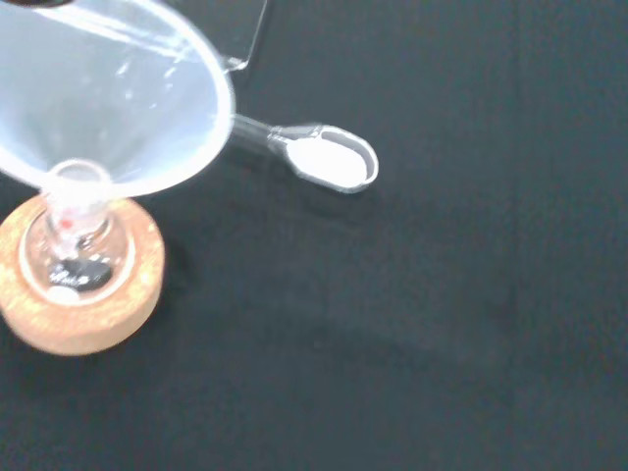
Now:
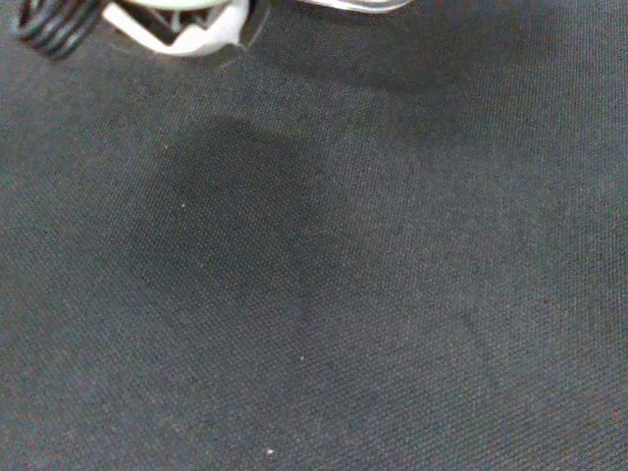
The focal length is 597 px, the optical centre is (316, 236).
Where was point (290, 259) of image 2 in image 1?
[321, 282]
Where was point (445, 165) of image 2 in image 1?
[371, 253]
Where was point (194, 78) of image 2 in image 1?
[282, 209]
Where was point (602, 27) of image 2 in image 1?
[427, 205]
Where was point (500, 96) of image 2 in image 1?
[390, 229]
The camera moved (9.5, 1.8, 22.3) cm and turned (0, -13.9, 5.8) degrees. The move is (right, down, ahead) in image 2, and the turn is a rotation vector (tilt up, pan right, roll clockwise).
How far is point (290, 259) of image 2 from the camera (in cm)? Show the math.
In image 1: (321, 282)
Lens distortion: small
With the camera's turn undone = (321, 282) rotated by (0, 13.9, -5.8) degrees = (474, 275)
Parallax in x = 474 − 290 = 184 px
Pixels from centre = 474 − 316 = 158 px
Depth = (focal length × move right − pixels from centre × move ahead) / parallax = (597 × 9.5 − 158 × 22.3) / 184 = (5671.5 − 3523.4) / 184 = 2148.1 / 184 = 11.7 cm
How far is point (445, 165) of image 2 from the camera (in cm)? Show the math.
In image 1: (371, 253)
Lens distortion: small
With the camera's turn undone = (371, 253) rotated by (0, 13.9, -5.8) degrees = (525, 240)
Parallax in x = 525 − 445 = 80 px
Pixels from centre = 525 − 316 = 209 px
Depth = (focal length × move right − pixels from centre × move ahead) / parallax = (597 × 9.5 − 209 × 22.3) / 80 = (5671.5 − 4660.7) / 80 = 1010.8 / 80 = 12.6 cm
